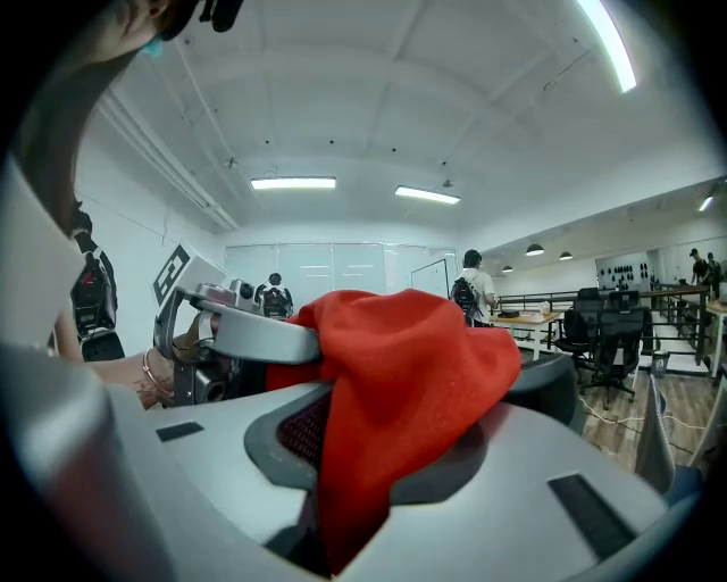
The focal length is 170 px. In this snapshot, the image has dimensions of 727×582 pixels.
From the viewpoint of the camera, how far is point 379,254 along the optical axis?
3.904 m

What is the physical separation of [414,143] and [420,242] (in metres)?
2.281

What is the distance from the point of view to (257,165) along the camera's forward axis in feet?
8.320

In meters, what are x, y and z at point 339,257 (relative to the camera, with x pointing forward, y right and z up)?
(3.675, -0.588, 0.735)

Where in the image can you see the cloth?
(424, 363)

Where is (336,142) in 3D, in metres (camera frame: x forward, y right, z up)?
(2.404, -0.506, 2.574)

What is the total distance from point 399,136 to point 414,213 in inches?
80.99

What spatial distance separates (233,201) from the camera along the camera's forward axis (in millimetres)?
3057

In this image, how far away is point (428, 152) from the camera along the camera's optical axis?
104.31 inches

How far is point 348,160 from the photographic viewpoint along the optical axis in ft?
9.163

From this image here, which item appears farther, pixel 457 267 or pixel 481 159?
pixel 457 267

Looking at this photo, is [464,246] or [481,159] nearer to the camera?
[481,159]

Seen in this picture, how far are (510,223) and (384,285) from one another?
3.131 meters

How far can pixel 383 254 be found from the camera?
3925mm

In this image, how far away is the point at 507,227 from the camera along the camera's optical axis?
2971 millimetres

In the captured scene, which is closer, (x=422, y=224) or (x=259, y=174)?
(x=259, y=174)

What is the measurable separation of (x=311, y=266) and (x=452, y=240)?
12.550 ft

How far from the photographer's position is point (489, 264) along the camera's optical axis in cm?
700.5
